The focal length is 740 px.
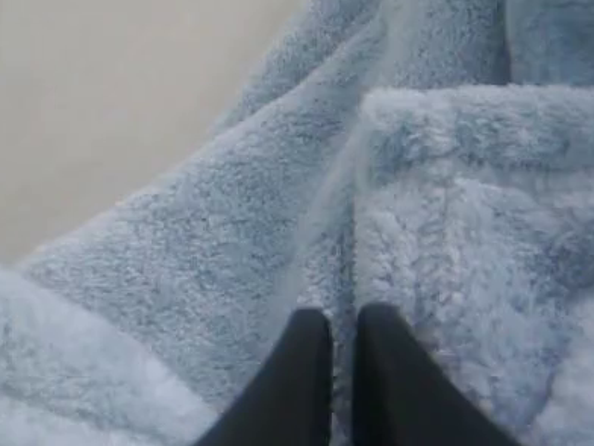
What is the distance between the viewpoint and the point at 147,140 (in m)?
0.21

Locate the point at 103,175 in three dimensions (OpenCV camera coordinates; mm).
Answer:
(-52, -13, 206)

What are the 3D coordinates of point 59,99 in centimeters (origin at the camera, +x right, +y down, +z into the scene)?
(-6.6, -3.5, 21.3)

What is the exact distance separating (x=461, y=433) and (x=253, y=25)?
15.9 centimetres

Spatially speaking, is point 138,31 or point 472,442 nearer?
point 472,442

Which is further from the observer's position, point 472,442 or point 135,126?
point 135,126

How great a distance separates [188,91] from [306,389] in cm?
13.7

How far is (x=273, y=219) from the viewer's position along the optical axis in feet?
0.56

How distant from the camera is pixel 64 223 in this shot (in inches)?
7.99

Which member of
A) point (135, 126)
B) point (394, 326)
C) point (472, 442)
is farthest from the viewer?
point (135, 126)

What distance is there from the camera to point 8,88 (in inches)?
8.46

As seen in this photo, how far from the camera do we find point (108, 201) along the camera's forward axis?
20.4 centimetres

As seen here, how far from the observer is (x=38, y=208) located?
0.20 m

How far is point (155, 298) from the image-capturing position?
0.554ft

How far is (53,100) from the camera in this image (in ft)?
0.70

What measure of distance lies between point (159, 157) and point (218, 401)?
2.92 inches
